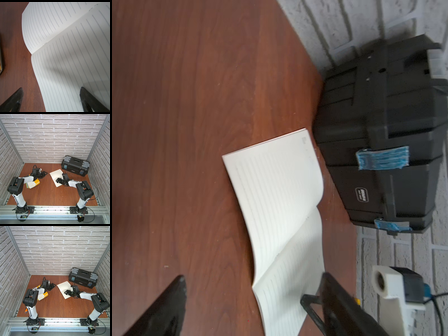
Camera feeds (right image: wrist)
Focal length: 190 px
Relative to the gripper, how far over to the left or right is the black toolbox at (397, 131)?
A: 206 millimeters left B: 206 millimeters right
B: 206 millimeters right
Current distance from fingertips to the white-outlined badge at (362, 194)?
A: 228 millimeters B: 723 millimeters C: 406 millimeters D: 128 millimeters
C: 406 millimeters
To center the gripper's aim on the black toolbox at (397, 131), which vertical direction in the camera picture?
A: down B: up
B: up
